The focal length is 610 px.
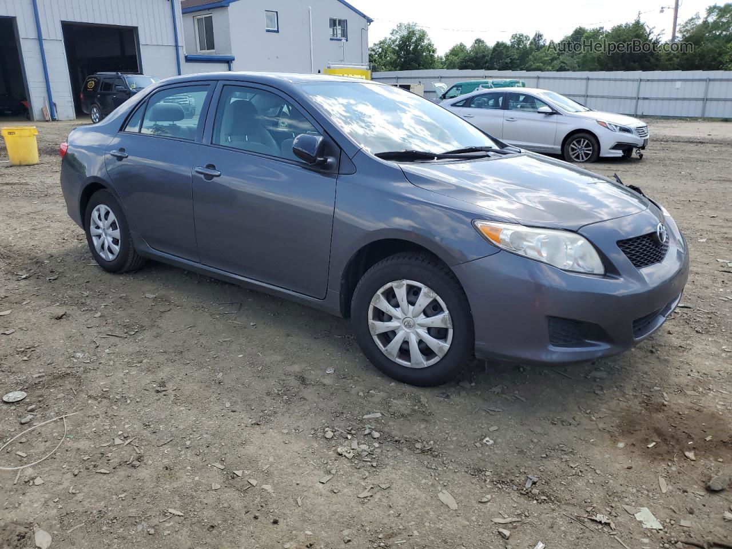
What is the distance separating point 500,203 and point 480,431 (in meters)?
1.20

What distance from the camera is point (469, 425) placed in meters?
3.21

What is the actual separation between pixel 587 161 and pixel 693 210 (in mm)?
5189

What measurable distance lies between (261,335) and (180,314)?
2.50 feet

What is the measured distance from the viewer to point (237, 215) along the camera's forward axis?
4113mm

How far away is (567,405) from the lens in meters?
3.40

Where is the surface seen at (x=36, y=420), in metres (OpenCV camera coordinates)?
(-1.74, 0.77, 3.23)

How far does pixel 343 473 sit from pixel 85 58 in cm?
3653

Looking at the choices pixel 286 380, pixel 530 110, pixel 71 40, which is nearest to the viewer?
pixel 286 380

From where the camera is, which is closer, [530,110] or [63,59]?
[530,110]

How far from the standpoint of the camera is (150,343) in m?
4.13

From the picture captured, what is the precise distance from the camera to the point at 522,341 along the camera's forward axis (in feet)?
10.3

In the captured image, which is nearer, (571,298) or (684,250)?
(571,298)

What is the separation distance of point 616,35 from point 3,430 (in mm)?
47344

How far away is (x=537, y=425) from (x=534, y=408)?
0.18m

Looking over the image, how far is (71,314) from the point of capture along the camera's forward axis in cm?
460

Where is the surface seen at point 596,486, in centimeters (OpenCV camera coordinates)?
(103, 95, 274)

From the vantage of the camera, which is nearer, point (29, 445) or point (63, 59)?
point (29, 445)

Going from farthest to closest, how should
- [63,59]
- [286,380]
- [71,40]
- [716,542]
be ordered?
[71,40]
[63,59]
[286,380]
[716,542]

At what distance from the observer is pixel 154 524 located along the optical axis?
2.50 meters

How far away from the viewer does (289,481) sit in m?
2.77

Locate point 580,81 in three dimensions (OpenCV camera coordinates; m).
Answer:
(10.72, -9.64, 30.62)

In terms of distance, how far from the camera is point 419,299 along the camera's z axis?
336cm
